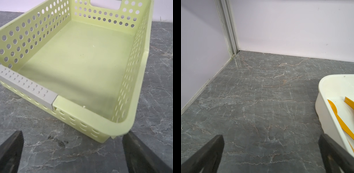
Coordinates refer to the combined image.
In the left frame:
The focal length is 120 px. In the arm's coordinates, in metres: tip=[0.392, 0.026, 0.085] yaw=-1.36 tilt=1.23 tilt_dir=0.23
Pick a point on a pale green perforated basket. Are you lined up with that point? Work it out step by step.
Pale green perforated basket: at (29, 32)
Going straight down, the gripper lands at: (73, 156)
Gap right in the image ~ -0.083 m
Gap up in the image ~ 0.185 m
Image right, in the arm's axes = (cos(yaw), sin(yaw)) = (cos(-1.36), sin(-1.36)) = (0.209, -0.978)
Image up, in the arm's axes = (-sin(yaw), cos(yaw)) = (0.978, 0.209)
Move = gap right * image right + gap up * image up = -0.083 * (0.209, -0.978) + 0.185 * (0.978, 0.209) = (0.164, 0.120) m
Goal = tip + move = (0.392, 0.026) + (0.164, 0.120) = (0.556, 0.146) m
Length of the move = sqrt(0.164**2 + 0.120**2) = 0.203 m
Lined up (within 0.02 m)? 0.203 >= 0.02, so no
